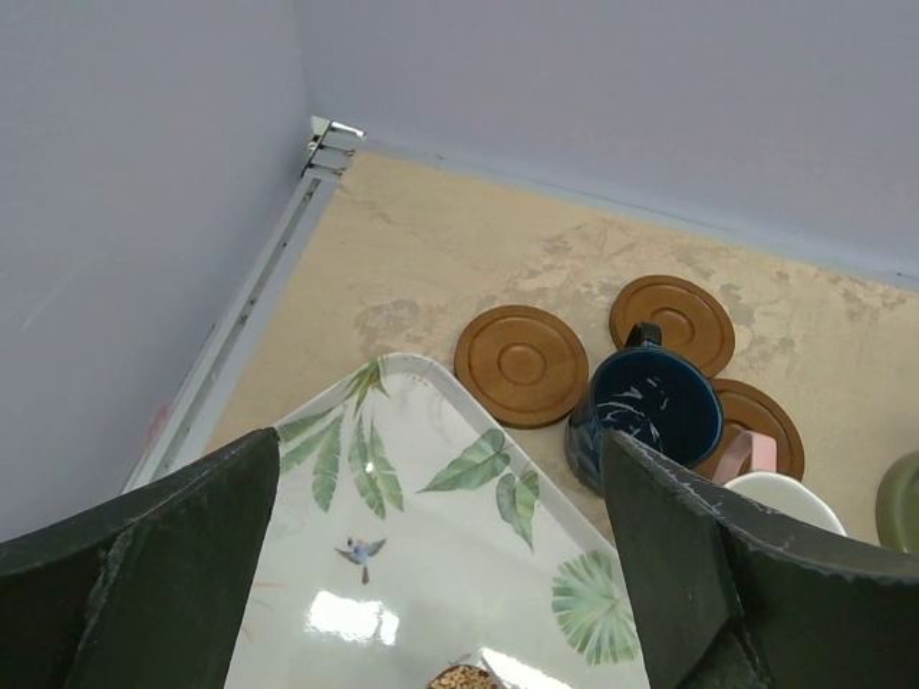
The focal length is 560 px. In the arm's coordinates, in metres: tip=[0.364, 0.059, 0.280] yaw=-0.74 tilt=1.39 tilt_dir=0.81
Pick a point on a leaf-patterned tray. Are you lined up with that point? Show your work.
Leaf-patterned tray: at (422, 549)
Where the gripper would land if it went straight down: (416, 590)
Gap right in the image ≈ 0.003 m
Gap up in the image ≈ 0.026 m
Image right, in the arm's axes = (cos(yaw), sin(yaw)) = (cos(-0.74), sin(-0.74)) = (0.738, -0.674)
Image up, in the arm's axes = (-sin(yaw), cos(yaw)) = (0.674, 0.738)
Move = gap right * image right + gap up * image up = 0.003 * (0.738, -0.674) + 0.026 * (0.674, 0.738) = (0.020, 0.017) m
Goal = tip + move = (0.364, 0.059) + (0.020, 0.017) = (0.384, 0.076) m
Distance to move = sqrt(0.020^2 + 0.017^2) = 0.026 m
Lined up (within 0.02 m)? 0.026 >= 0.02, so no
